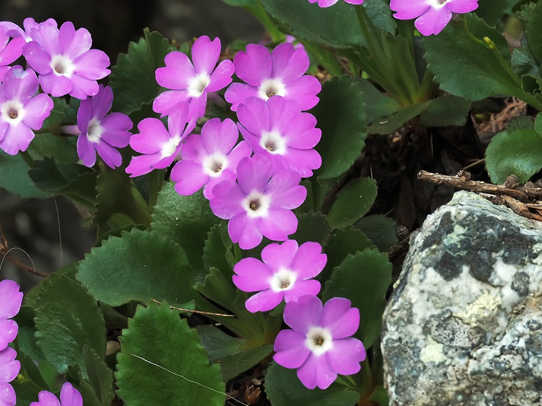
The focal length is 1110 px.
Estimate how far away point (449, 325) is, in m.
0.283
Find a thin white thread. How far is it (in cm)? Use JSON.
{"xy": [189, 380], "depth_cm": 30.6}
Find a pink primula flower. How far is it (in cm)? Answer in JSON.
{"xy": [319, 340], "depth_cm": 28.9}
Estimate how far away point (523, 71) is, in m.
0.352
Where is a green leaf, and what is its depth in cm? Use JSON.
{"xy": [138, 270], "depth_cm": 33.1}
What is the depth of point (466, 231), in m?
0.291
